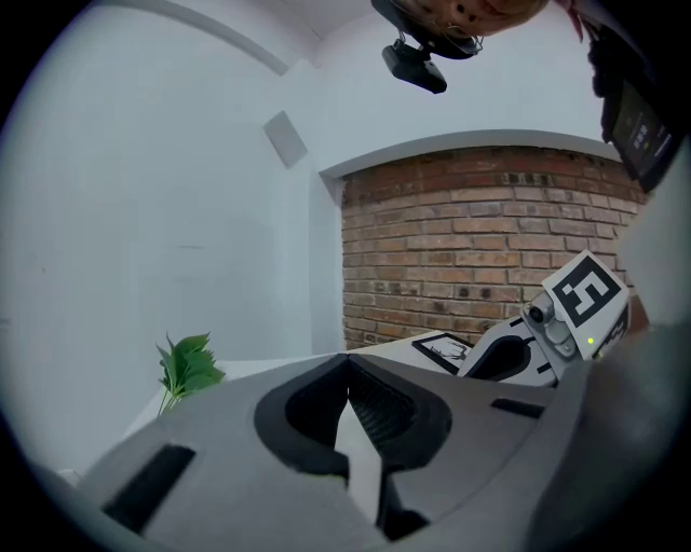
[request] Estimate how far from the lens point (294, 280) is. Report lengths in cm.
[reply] 65.5
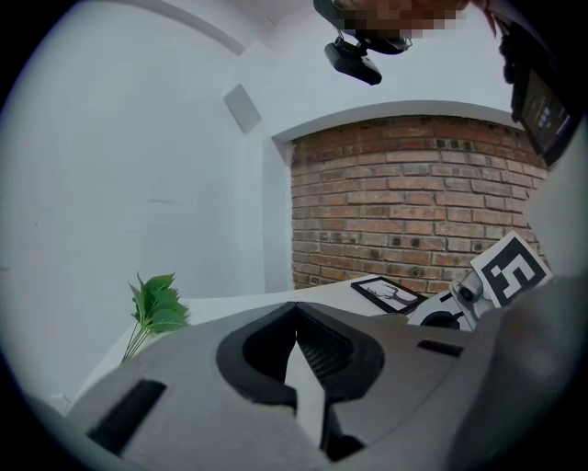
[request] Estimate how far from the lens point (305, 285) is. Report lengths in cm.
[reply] 74.4
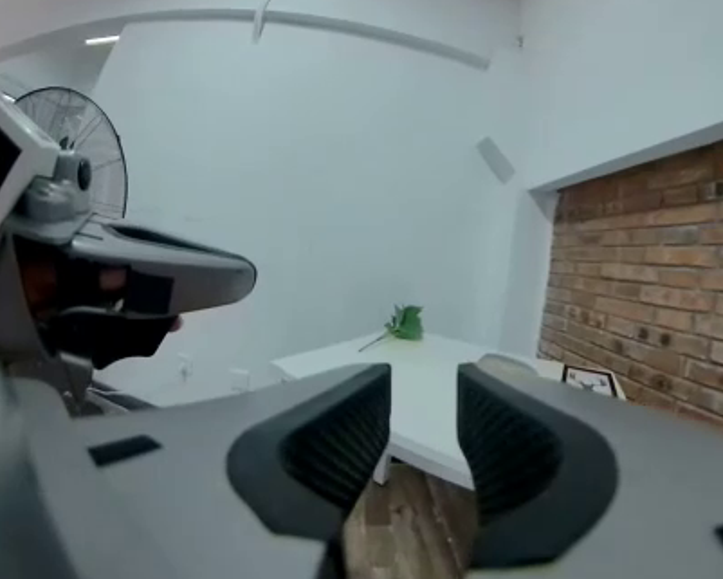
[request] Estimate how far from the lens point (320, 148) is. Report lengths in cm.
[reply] 112.4
